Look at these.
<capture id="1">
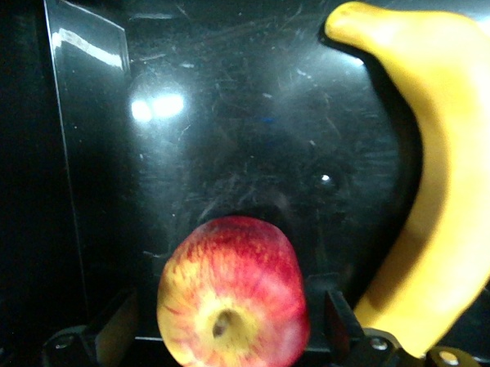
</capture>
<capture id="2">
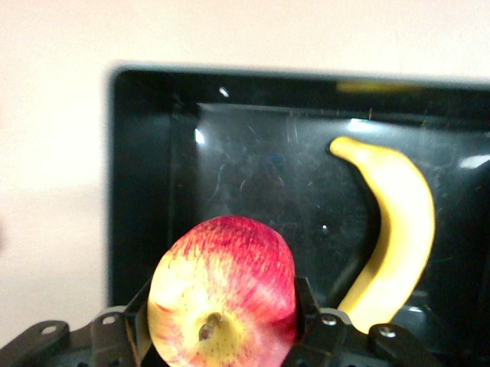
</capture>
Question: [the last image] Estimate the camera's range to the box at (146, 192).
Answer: 245 millimetres

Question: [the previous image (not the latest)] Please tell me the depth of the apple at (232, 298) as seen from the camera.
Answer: 123 millimetres

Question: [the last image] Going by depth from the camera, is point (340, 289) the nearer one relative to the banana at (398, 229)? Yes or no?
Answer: no

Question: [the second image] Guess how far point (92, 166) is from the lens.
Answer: 302 millimetres

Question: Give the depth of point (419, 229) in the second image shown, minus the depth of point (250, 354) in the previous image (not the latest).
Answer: 106 millimetres

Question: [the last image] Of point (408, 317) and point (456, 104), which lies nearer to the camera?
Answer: point (456, 104)

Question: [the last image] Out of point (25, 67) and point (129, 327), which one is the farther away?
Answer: point (25, 67)

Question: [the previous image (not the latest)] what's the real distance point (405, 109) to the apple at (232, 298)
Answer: 127 millimetres

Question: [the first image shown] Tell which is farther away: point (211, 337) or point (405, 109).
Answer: point (405, 109)

